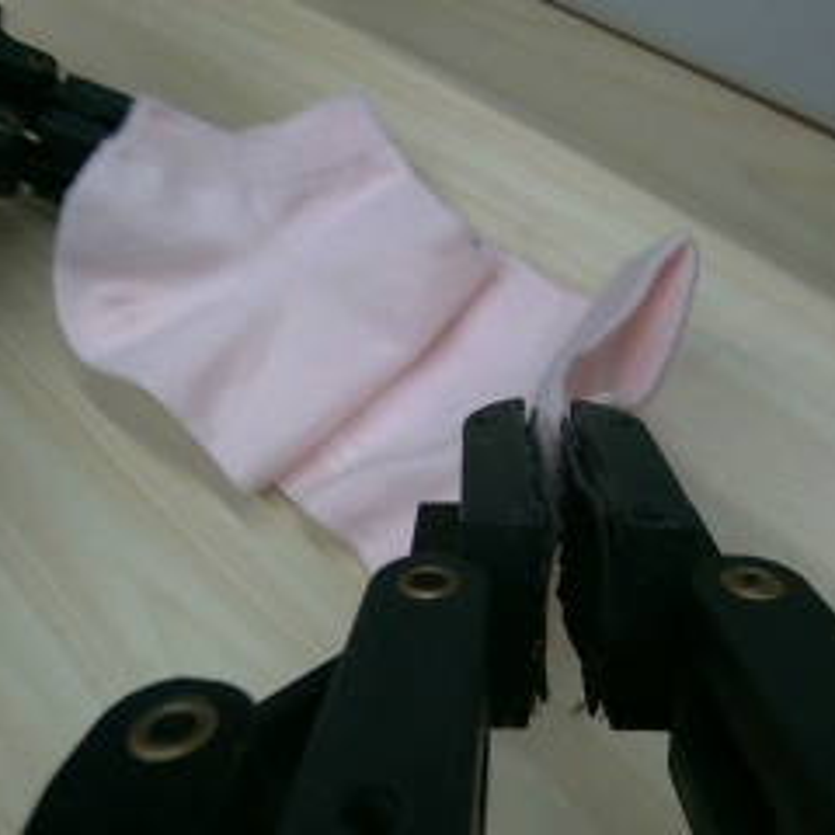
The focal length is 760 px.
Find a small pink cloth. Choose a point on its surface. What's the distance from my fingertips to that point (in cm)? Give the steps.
Where the fingertips would meet: at (542, 461), depth ≈ 11.2 cm
Small pink cloth: at (280, 287), depth ≈ 18.4 cm
Ahead = object depth - fingertip depth = 18.4 - 11.2 = 7.2 cm
Right of the fingertips ≈ -5.8 cm
Down from the fingertips ≈ -3.8 cm
Total distance = √(ahead² + right² + down²) = √(7.2² + (-5.8)² + (-3.8)²) = 10.0 cm
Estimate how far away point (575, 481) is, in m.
0.086
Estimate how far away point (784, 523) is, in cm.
15.8
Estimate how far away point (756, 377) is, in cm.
17.3
